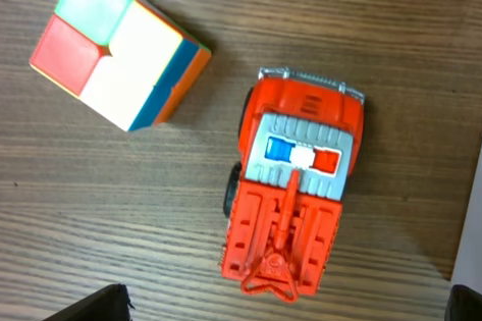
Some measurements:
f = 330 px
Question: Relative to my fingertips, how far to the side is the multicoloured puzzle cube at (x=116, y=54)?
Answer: 72 millimetres left, more or less.

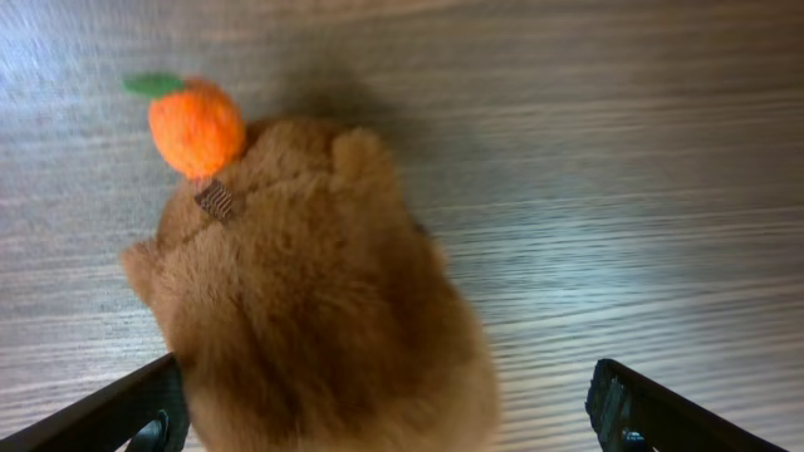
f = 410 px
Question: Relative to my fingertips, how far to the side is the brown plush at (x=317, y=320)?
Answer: 17 millimetres left, more or less.

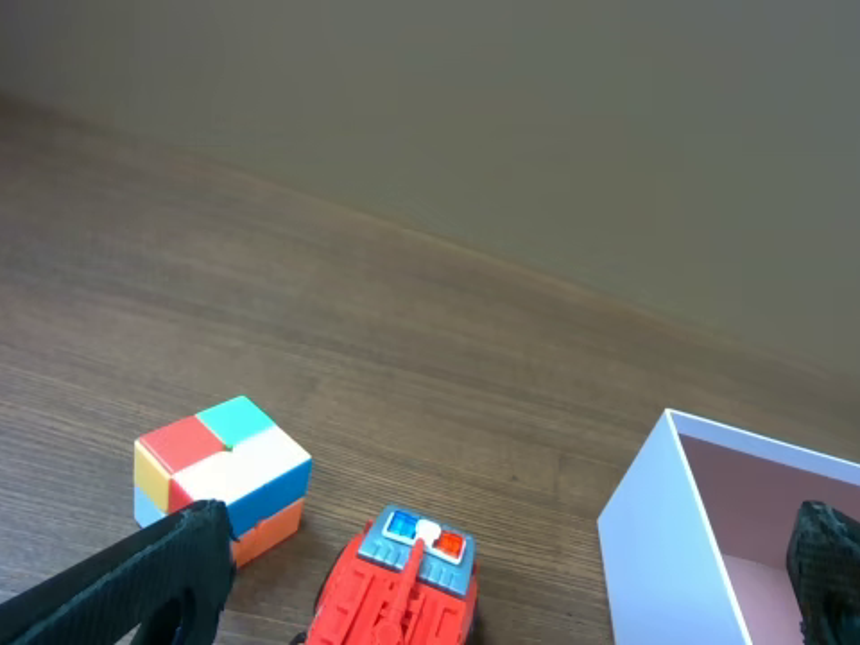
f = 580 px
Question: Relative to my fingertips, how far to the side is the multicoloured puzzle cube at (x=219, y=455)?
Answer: 118 millimetres left, more or less.

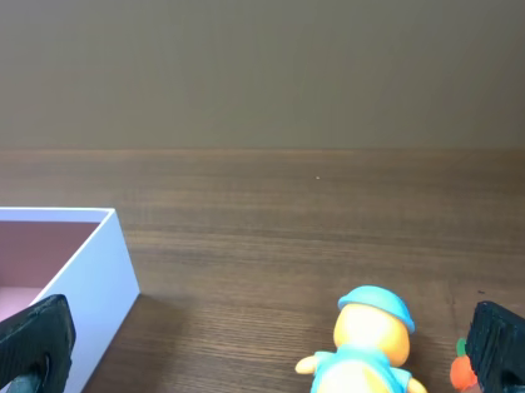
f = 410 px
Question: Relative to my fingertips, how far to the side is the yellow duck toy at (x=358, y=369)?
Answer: 46 millimetres right, more or less.

